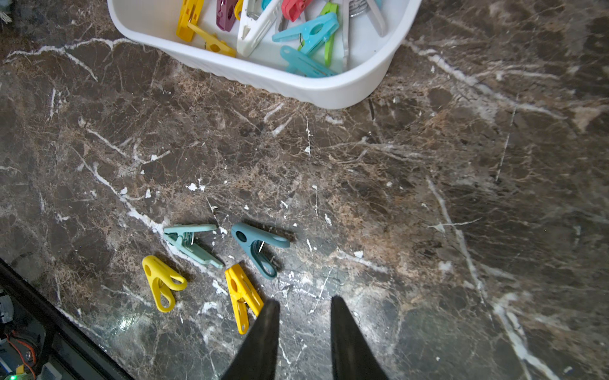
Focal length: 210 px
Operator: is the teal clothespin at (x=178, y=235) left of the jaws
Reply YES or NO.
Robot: YES
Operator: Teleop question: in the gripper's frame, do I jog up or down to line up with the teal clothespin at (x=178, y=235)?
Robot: down
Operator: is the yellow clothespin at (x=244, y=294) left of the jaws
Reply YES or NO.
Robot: YES
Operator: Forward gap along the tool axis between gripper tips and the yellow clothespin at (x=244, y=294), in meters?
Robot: 0.067
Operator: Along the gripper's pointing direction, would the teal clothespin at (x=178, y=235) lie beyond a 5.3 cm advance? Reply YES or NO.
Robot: YES
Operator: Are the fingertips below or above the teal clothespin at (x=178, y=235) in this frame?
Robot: below
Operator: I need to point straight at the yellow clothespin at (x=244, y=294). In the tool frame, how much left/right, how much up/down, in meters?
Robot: left: 0.053, down: 0.075
